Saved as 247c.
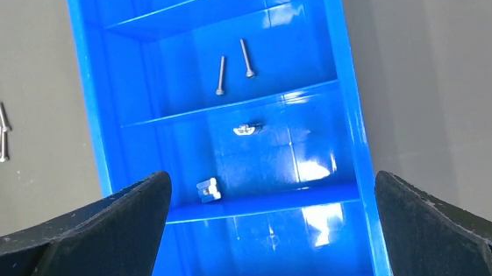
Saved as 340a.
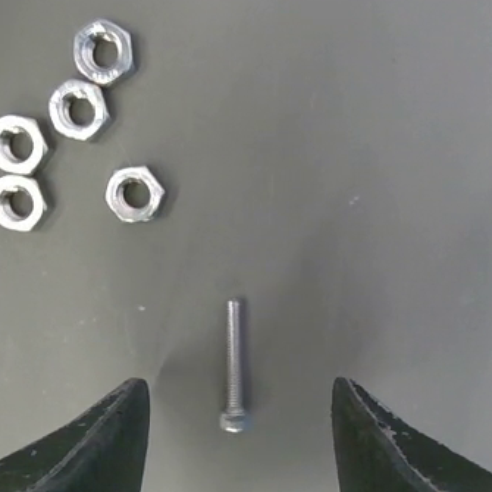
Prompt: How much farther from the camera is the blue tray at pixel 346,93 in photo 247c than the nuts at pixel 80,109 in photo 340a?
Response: 7 cm

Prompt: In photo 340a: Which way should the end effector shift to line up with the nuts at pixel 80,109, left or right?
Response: Left

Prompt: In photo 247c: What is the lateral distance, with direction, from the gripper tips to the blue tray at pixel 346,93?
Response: Right: 4 cm

